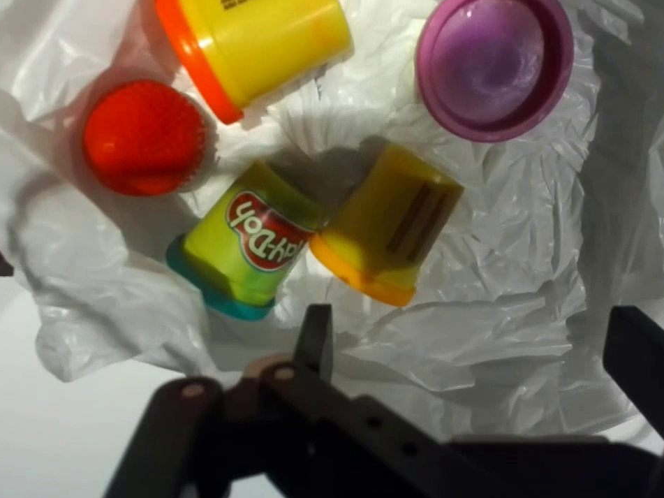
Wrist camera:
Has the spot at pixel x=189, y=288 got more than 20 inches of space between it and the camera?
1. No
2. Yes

1. No

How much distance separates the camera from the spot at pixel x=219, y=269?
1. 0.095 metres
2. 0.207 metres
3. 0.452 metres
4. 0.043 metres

2. 0.207 metres

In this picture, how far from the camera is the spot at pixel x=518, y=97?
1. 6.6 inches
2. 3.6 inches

1. 6.6 inches

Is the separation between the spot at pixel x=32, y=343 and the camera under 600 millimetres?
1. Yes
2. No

1. Yes

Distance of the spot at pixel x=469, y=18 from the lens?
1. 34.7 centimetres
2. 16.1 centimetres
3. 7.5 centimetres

2. 16.1 centimetres

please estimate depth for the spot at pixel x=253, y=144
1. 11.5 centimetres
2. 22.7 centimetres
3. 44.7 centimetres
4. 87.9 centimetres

2. 22.7 centimetres

